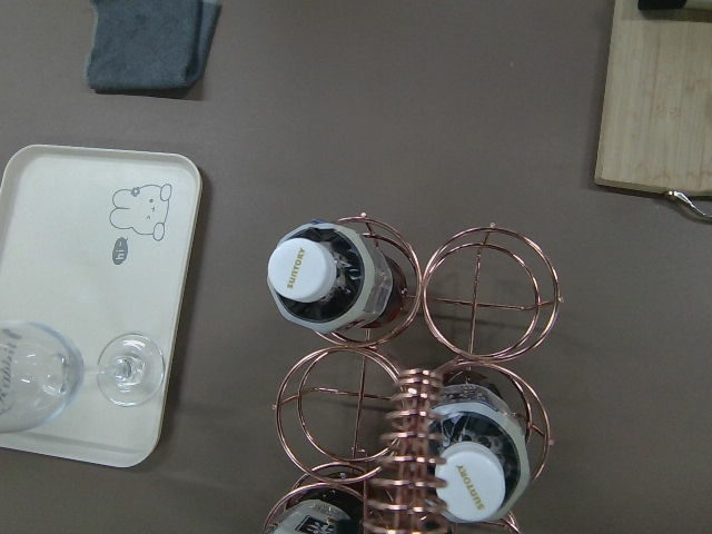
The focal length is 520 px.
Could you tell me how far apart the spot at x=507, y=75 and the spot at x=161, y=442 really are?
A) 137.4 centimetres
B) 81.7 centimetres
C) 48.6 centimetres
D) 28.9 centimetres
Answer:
C
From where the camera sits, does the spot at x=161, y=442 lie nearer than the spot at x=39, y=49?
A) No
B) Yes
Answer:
B
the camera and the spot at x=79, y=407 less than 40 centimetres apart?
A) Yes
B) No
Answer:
B
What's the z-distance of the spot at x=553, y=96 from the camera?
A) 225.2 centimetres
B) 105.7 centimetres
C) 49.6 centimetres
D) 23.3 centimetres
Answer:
C
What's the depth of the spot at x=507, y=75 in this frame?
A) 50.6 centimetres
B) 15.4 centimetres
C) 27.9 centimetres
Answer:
A
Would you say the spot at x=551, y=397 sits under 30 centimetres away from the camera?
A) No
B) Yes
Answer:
A
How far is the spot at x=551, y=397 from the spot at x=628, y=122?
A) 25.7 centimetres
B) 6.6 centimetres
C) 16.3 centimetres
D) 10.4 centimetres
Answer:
A
